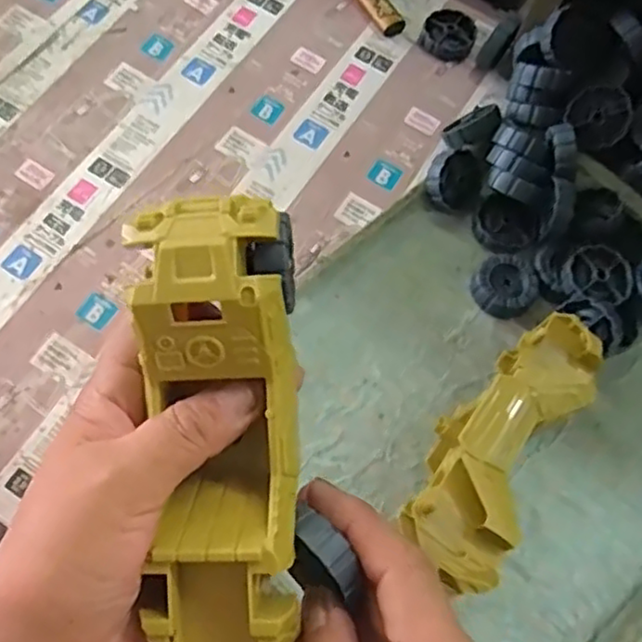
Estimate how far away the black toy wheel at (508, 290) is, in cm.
42.0
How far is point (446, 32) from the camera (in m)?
0.495
